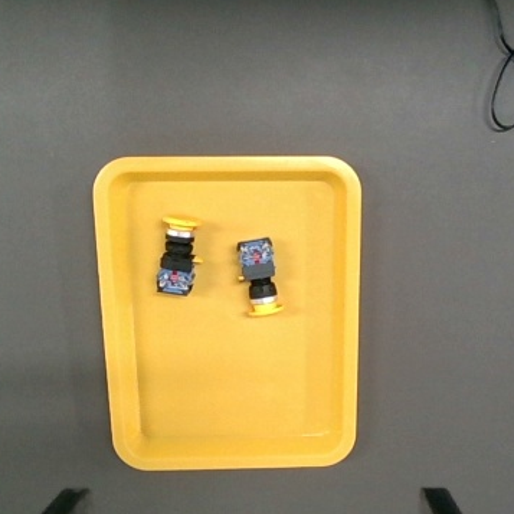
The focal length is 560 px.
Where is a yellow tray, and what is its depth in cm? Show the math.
Pixel: (215, 388)
Edge pixels: (227, 157), (227, 467)
Span in the image = 467 - 157 = 310 px
Physical span ≈ 33.4 cm
Distance from the camera = focal length · physical span / span in the image = 560 · 33.4 / 310 = 60.3 cm
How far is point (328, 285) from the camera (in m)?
0.604
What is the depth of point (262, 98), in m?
0.562
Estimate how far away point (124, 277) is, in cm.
58.5
